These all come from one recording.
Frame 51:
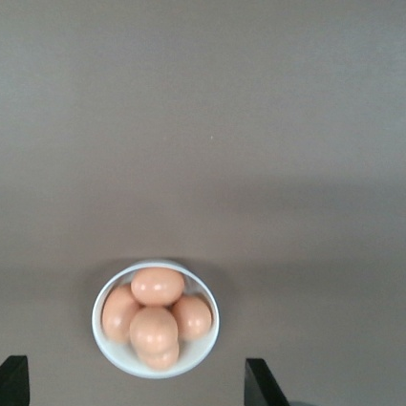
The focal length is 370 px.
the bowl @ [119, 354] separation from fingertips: 21 centimeters
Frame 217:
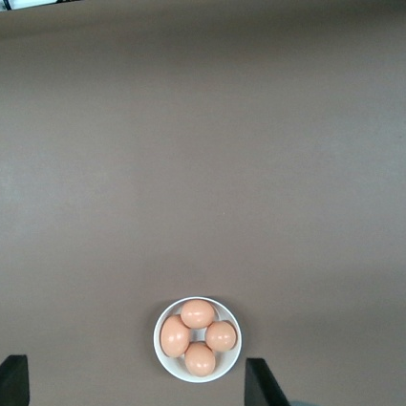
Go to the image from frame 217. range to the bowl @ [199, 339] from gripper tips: 38 centimeters
